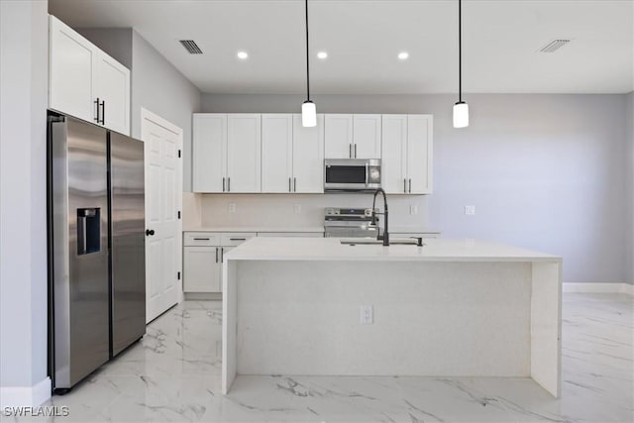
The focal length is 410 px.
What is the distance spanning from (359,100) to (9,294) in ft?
14.1

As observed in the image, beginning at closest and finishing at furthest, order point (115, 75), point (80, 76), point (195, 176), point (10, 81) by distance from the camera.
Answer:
point (10, 81) < point (80, 76) < point (115, 75) < point (195, 176)

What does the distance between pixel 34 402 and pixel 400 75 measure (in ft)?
14.0

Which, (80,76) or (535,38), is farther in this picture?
(535,38)

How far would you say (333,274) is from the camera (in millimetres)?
2676

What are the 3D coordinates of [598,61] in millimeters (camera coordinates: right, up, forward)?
(2854, 1515, 4160)

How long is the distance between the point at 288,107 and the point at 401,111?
1.47m

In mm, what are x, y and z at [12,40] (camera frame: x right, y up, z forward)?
(-1621, 912, 2186)

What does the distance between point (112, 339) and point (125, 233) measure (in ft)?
2.40

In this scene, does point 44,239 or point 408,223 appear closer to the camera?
point 44,239

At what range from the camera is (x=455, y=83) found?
16.0 ft

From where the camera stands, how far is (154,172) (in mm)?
3873

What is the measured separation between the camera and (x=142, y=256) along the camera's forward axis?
3229mm

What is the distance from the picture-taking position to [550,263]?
237cm

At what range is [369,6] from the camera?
3.03m

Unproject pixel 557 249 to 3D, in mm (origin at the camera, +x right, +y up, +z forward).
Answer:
(3152, -494, 5391)

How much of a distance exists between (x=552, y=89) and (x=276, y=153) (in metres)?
3.52

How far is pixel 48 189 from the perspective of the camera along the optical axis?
230cm

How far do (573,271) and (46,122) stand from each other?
590 centimetres

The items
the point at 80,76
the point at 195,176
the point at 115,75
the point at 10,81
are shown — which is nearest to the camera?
the point at 10,81

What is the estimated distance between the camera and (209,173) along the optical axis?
5.03m

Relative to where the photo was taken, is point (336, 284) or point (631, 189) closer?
point (336, 284)

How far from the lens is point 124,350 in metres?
3.07
